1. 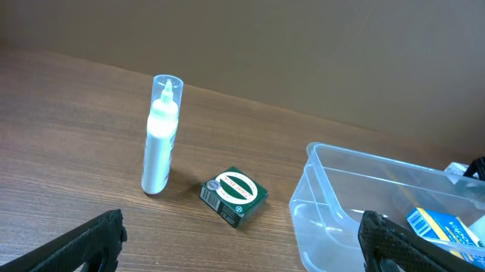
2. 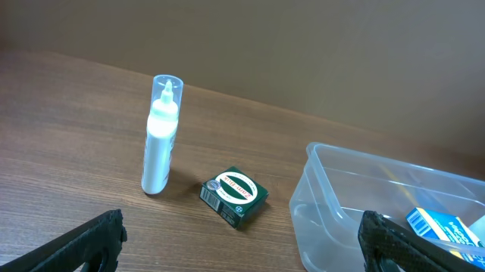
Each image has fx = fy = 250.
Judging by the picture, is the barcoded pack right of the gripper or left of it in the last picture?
right
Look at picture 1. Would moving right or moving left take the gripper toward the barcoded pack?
right
